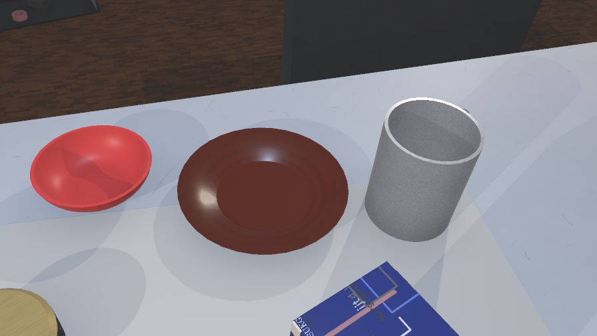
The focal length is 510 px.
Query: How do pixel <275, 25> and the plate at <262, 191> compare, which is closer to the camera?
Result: The plate at <262, 191>.
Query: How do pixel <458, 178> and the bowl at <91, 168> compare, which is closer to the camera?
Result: Pixel <458, 178>.
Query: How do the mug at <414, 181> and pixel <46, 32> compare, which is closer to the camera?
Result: The mug at <414, 181>.
